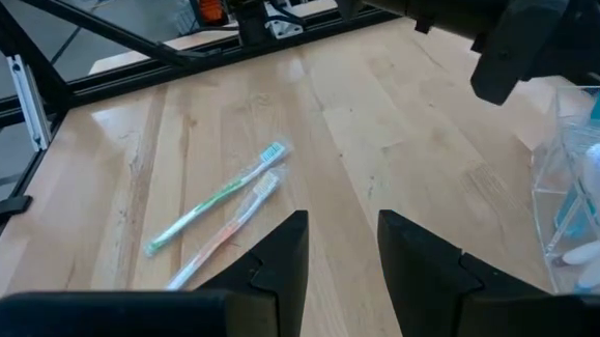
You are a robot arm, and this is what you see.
* **the surface at <218, 58> depth:** 59.1 cm
* **the surface at <391, 15> distance from viewpoint:** 59.5 cm
* **camera distance difference the surface at <360, 236> vs the surface at <438, 309>:** 24.3 cm
* **the surface at <513, 282> z-depth:** 6.1 cm
* **spatial distance the surface at <218, 58> to the surface at <234, 62>:** 2.9 cm
